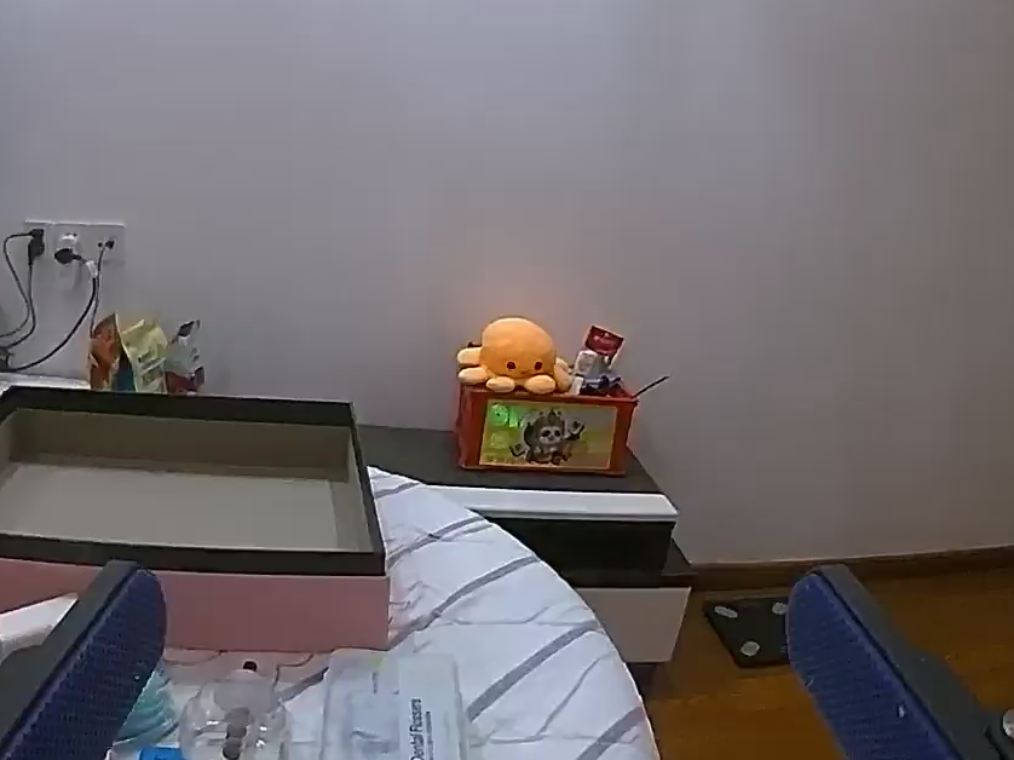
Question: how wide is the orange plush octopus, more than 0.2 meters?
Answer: no

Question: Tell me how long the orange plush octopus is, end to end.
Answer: Best guess, 0.188 meters.

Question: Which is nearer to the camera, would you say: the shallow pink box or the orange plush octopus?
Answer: The shallow pink box.

